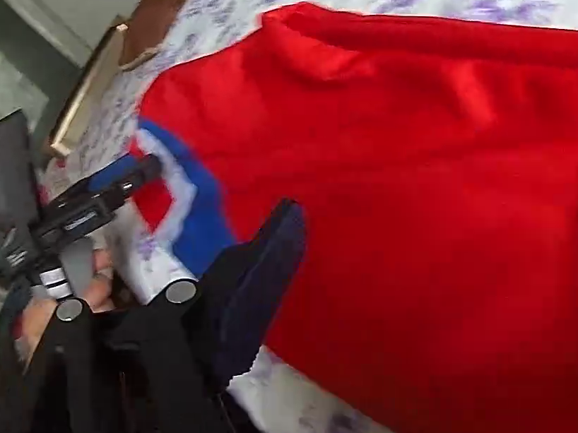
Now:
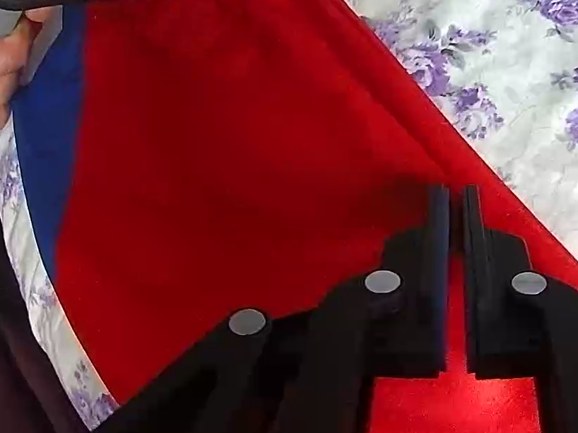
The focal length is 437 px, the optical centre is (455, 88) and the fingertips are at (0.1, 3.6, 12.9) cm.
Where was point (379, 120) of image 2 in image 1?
[466, 67]
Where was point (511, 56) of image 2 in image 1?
out of view
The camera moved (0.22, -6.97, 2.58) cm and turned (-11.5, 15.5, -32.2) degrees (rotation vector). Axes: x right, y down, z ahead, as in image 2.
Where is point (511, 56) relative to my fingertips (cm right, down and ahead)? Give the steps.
In image 1: out of view, so can't triangulate
Depth by eye ≈ 17.8 cm
Right of the camera = (x - centre x) * depth / focal length = (511 - 455) * 17.8 / 437 = 2.3 cm
Down from the camera = (y - centre y) * depth / focal length = (56 - 88) * 17.8 / 437 = -1.3 cm
From the fingertips = (right, down, depth) - fingertips = (2.3, -1.3, 17.8) - (0.1, 3.6, 12.9) = (2.2, -4.9, 4.9) cm
Between the fingers? no
